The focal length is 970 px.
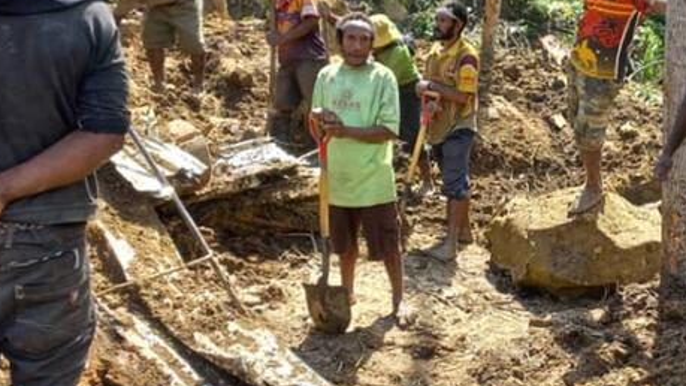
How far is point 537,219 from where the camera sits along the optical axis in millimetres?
6474

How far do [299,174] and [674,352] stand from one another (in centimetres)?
315

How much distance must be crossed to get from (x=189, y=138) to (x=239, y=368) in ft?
10.1

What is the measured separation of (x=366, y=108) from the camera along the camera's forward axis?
5.38 meters

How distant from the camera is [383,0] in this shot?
11.8 meters

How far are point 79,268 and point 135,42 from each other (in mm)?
6575

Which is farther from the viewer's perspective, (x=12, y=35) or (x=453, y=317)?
(x=453, y=317)

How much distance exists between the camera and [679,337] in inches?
196

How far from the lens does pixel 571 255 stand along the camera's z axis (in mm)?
6182

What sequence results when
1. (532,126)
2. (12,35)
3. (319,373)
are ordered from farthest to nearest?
(532,126) → (319,373) → (12,35)

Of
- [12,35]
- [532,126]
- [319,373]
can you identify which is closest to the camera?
[12,35]

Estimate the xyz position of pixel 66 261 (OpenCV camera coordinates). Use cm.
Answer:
(-73, 18, 271)

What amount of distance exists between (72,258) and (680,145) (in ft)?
10.7

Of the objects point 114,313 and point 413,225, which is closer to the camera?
point 114,313

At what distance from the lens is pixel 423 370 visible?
5.29 meters

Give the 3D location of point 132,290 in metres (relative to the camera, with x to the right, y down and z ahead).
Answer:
(-1.07, 0.51, 5.17)

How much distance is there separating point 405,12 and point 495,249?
5.66 m

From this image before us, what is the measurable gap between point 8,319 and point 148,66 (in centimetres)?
626

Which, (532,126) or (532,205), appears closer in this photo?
(532,205)

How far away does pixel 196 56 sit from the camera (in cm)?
876

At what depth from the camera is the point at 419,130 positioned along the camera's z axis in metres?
7.62

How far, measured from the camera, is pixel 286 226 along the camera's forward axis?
7105 millimetres

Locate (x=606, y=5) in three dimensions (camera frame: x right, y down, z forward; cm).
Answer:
(163, -117, 591)
